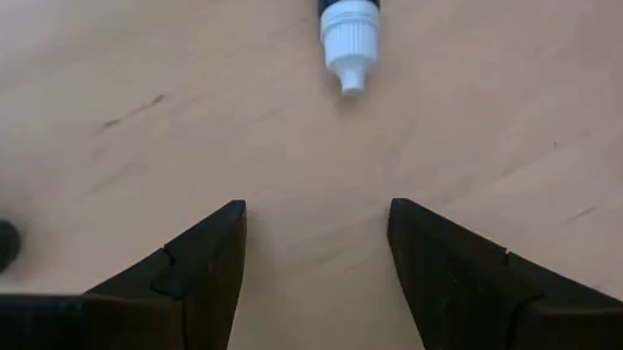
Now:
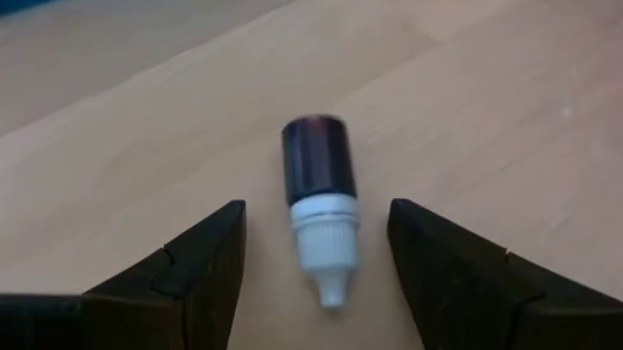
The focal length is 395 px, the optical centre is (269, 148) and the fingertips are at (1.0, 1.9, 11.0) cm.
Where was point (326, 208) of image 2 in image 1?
[352, 10]
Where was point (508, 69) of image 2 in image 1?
out of view
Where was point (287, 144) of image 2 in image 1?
out of view
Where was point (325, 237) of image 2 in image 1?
[350, 32]
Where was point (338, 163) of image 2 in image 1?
out of view
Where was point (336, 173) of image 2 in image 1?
out of view
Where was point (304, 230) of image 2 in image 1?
[331, 30]
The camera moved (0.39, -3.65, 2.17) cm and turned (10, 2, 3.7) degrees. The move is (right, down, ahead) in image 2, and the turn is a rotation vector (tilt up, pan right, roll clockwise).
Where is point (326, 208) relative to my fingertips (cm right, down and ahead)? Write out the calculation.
Same point in image 1: (352, 10)
Lens distortion: small
Without the rotation = (352, 10) rotated by (-10, -2, -3.7) degrees = (328, 80)
Shift in y = 80 - 208 = -128 px
Pixels from centre = 80 - 148 = -68 px
Depth = (focal length * move down - pixels from centre * move ahead) / shift = (395 * (-3.65) - (-68) * 2.17) / (-128) = (-1441.75 - (-147.56)) / (-128) = -1294.19 / (-128) = 10.1 cm
Right of the camera = (x - centre x) * depth / focal length = (326 - 269) * 10.1 / 395 = 1.5 cm
Down from the camera = (y - centre y) * depth / focal length = (208 - 148) * 10.1 / 395 = 1.5 cm
From the fingertips = (right, down, depth) - fingertips = (1.5, 1.5, 10.1) - (1.0, 1.9, 11.0) = (0.5, -0.4, -0.9) cm
Between the fingers? yes
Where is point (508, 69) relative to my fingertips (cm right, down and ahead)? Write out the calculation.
Same point in image 1: out of view, so can't triangulate
Depth by eye ~ 13.6 cm
Right of the camera = (x - centre x) * depth / focal length = (508 - 269) * 13.6 / 395 = 8.2 cm
Down from the camera = (y - centre y) * depth / focal length = (69 - 148) * 13.6 / 395 = -2.7 cm
From the fingertips = (right, down, depth) - fingertips = (8.2, -2.7, 13.6) - (1.0, 1.9, 11.0) = (7.2, -4.6, 2.6) cm
Between the fingers? no
